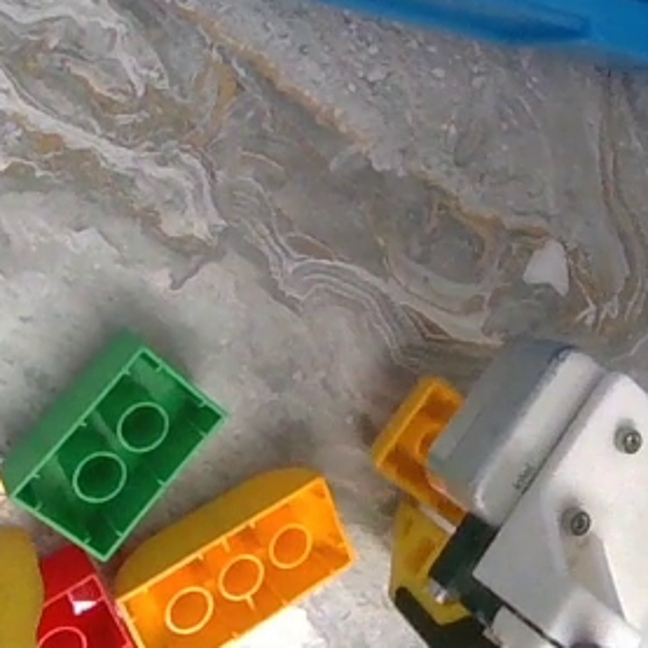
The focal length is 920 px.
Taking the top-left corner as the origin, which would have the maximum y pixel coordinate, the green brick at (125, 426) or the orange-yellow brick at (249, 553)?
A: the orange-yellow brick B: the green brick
A
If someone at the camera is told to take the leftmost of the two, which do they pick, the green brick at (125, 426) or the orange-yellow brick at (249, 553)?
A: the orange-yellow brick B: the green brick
B
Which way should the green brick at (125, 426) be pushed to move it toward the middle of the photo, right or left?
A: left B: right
B
